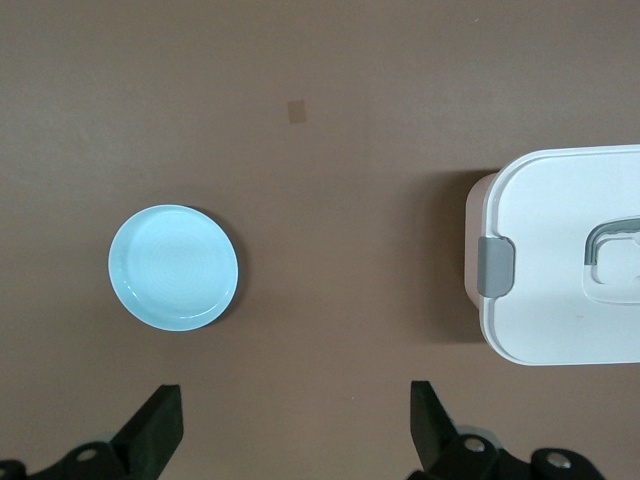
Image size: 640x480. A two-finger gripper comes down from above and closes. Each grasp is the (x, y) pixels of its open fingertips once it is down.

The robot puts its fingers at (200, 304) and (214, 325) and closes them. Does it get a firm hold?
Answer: Yes

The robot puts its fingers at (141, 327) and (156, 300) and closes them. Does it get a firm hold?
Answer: Yes

